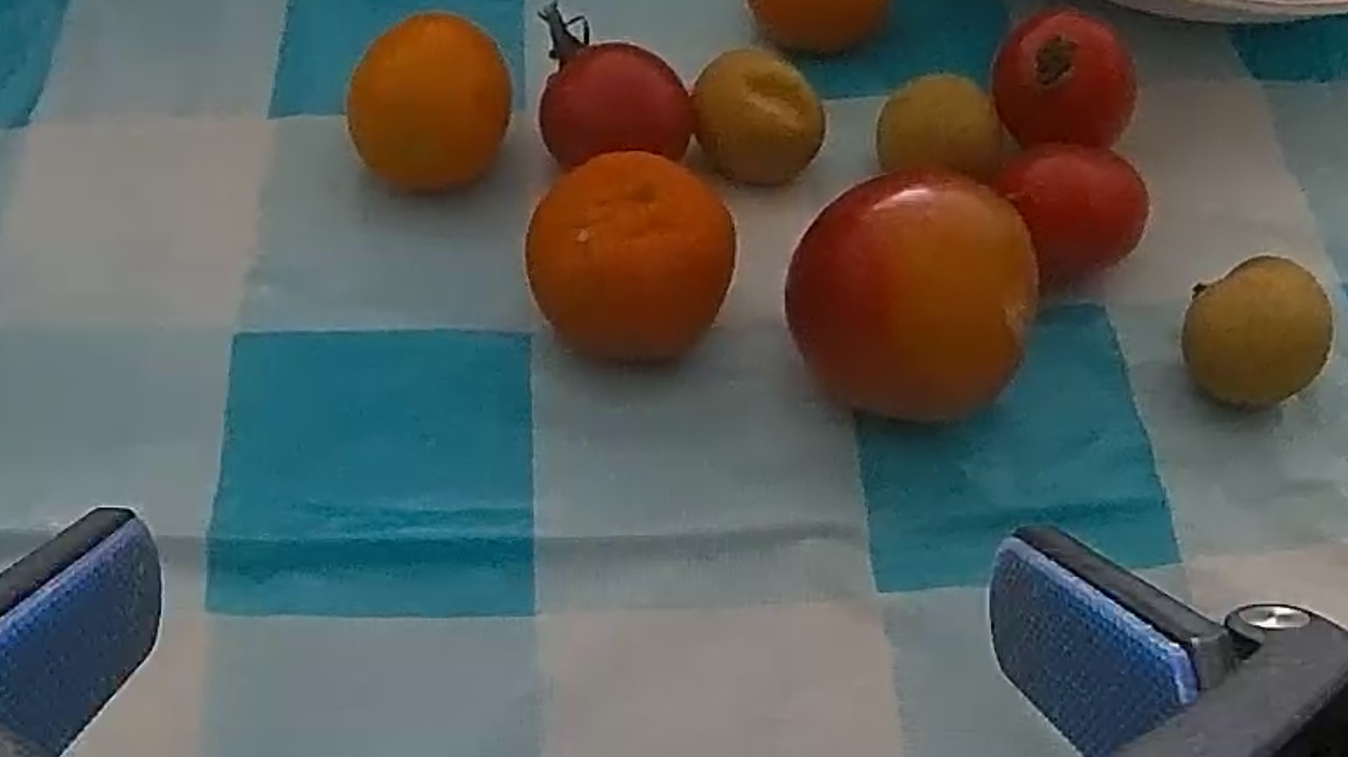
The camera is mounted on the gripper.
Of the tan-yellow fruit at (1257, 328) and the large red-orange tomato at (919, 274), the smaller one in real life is the tan-yellow fruit.
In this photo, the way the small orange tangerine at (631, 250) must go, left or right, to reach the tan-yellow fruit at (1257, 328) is right.
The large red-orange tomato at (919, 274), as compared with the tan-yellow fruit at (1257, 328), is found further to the left in the image.
